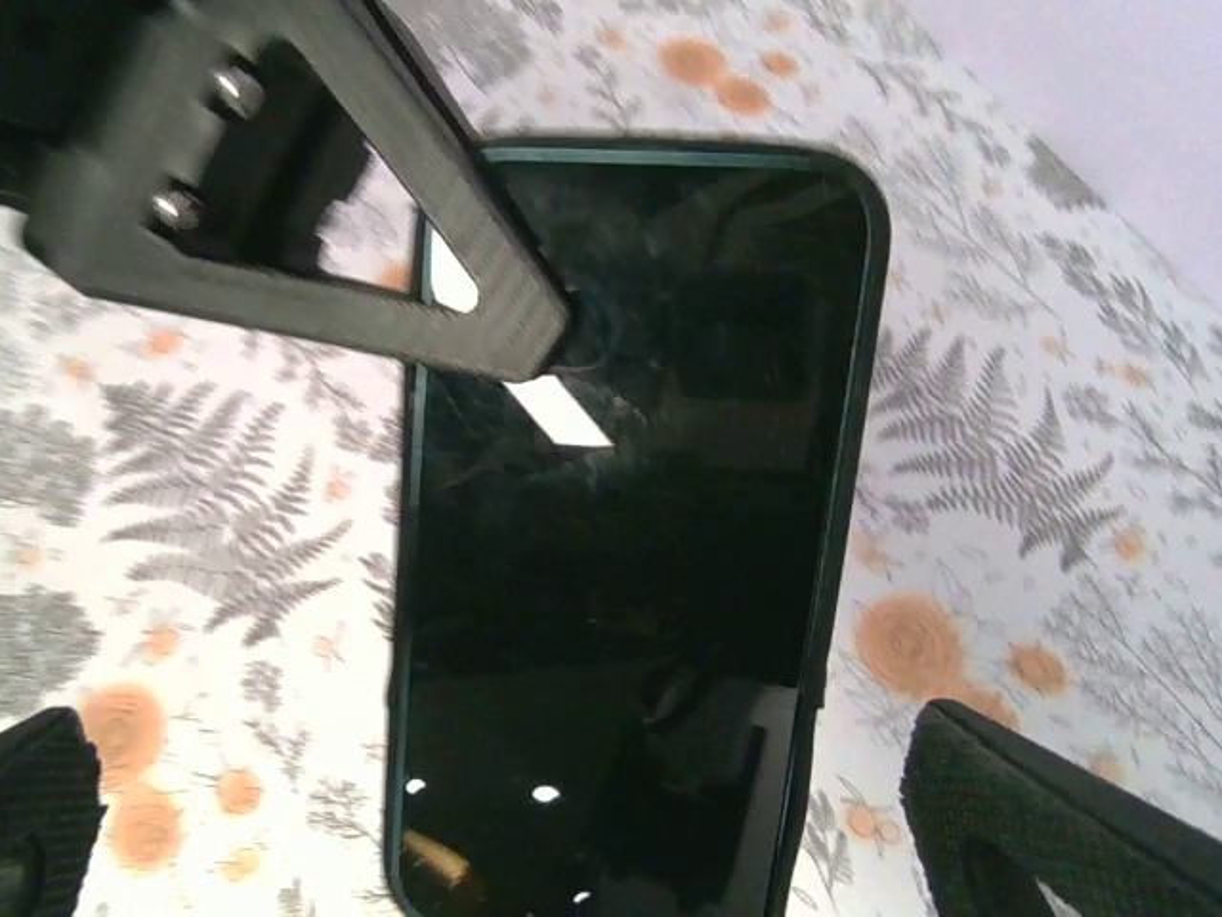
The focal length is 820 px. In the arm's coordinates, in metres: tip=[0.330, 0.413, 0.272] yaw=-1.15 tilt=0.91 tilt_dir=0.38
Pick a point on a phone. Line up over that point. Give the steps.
Phone: at (636, 537)
Where the gripper would land: (498, 801)
Gap right in the picture ≈ 0.023 m
Gap up in the picture ≈ 0.038 m
Picture right, in the arm's axes = (cos(yaw), sin(yaw)) = (cos(-1.15), sin(-1.15)) = (0.408, -0.913)
Picture up, in the arm's axes = (-sin(yaw), cos(yaw)) = (0.913, 0.408)
Move = gap right × picture right + gap up × picture up = 0.023 × (0.408, -0.913) + 0.038 × (0.913, 0.408) = (0.044, -0.005) m
Target = tip + move = (0.330, 0.413) + (0.044, -0.005) = (0.374, 0.408) m
Distance to move = √(0.044² + (-0.005)²) = 0.044 m
Already lined up (within 0.02 m)? 0.044 ≥ 0.02, so no
